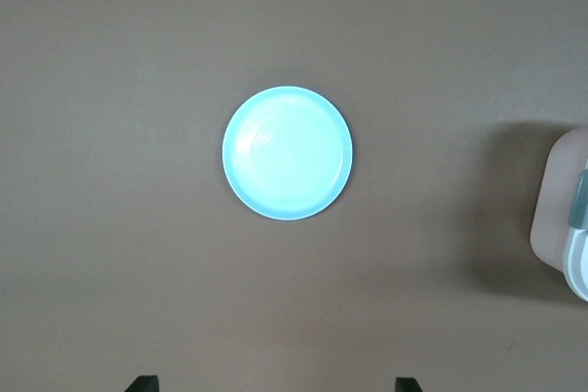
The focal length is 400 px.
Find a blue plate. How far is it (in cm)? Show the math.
Position in the image: (288, 152)
Opposite edges: (287, 87), (287, 219)
Size in pixels = 219 − 87 = 132 px
True size ≈ 18.5 cm
Distance = focal length × true size / size in pixels = 400 × 18.5 / 132 = 56.1 cm
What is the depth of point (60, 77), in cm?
57.7
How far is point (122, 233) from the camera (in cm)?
62.2
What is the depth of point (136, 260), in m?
0.630
